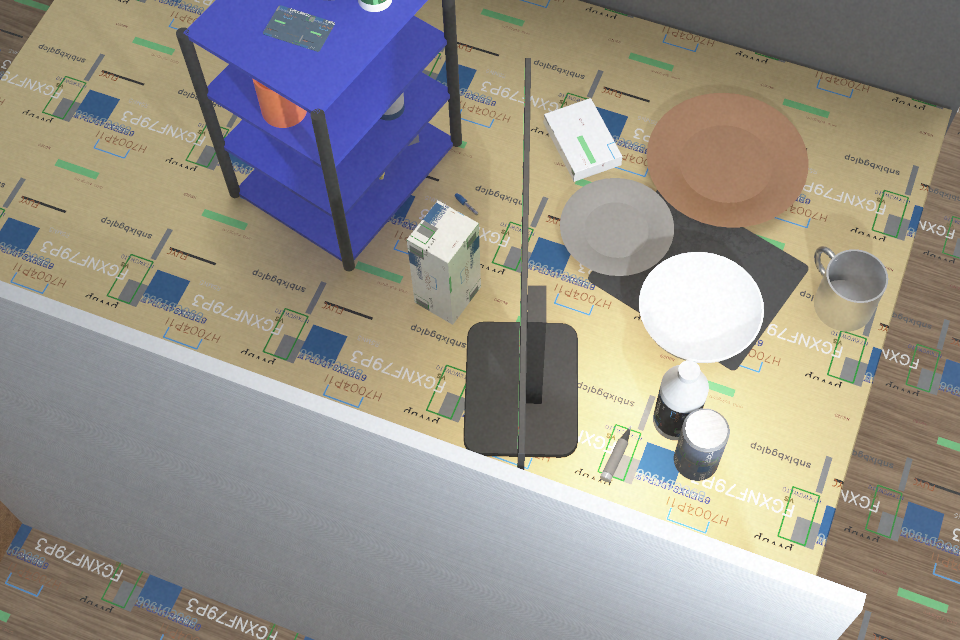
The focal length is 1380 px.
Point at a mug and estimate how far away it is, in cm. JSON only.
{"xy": [851, 284], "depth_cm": 214.9}
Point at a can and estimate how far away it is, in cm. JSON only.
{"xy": [701, 444], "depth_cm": 190.6}
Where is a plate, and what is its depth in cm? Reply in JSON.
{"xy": [727, 160], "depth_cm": 225.6}
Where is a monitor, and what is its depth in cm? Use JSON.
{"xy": [501, 366], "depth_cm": 208.9}
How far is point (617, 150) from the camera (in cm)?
224.1
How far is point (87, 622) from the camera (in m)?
2.879
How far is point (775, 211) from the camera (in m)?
2.195
